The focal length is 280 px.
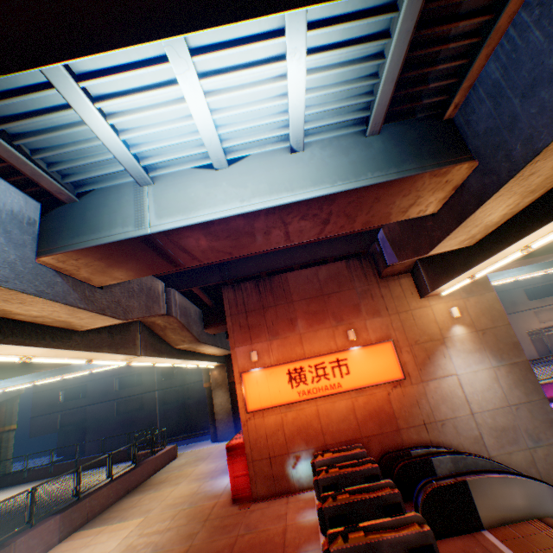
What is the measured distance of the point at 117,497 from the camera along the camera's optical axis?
46.3 ft

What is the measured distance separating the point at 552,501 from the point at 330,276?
9481 millimetres

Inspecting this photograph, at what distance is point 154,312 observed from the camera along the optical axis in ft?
35.1

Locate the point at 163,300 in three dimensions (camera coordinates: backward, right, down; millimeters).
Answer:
(-11781, -4805, 1012)

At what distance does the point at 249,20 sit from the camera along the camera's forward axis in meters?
2.78

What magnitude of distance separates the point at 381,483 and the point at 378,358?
5.29 metres

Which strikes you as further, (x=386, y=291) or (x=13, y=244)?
(x=386, y=291)

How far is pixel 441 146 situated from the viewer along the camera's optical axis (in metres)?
6.08

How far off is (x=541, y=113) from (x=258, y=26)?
4644 millimetres

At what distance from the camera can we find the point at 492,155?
5461 mm

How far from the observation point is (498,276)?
21562 mm

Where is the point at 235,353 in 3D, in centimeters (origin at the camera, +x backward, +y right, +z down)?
(-1248, -185, 349)

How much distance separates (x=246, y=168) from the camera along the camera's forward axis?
629 centimetres

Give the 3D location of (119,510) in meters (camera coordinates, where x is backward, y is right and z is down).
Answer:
(-12.69, -7.20, 10.72)

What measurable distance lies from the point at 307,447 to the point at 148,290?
29.0 feet

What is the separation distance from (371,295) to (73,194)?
11523mm

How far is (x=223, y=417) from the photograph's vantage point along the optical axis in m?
23.9

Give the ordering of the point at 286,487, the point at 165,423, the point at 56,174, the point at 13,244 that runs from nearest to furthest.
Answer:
the point at 13,244
the point at 56,174
the point at 286,487
the point at 165,423

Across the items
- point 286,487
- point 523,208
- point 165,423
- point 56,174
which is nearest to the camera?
point 56,174

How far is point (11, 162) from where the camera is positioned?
5.09 metres

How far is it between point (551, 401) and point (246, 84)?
20.6m

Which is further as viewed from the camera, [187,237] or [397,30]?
[187,237]

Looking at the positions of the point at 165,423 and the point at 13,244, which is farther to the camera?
the point at 165,423
